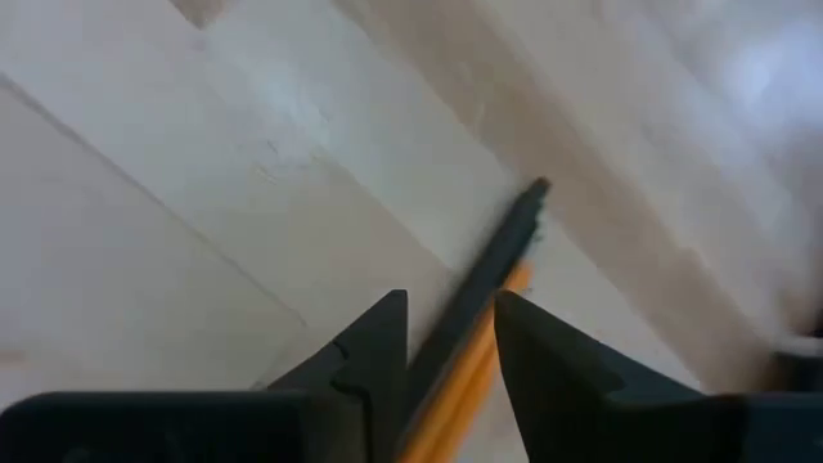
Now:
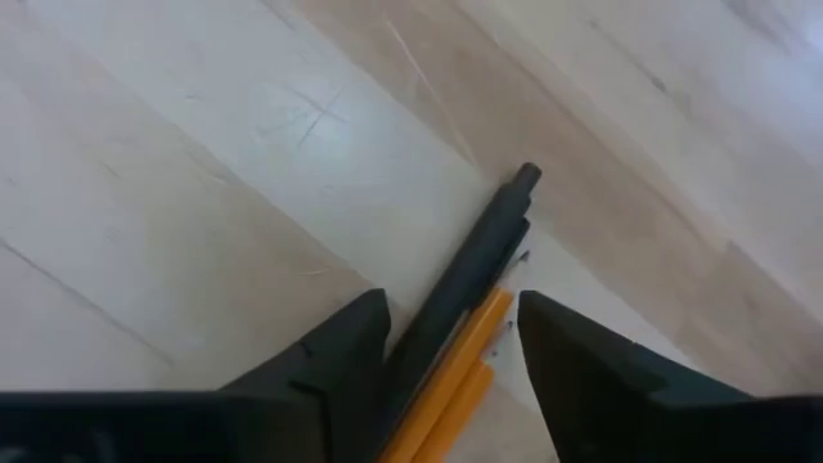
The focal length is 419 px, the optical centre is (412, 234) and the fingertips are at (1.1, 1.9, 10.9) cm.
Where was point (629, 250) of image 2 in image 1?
[615, 245]
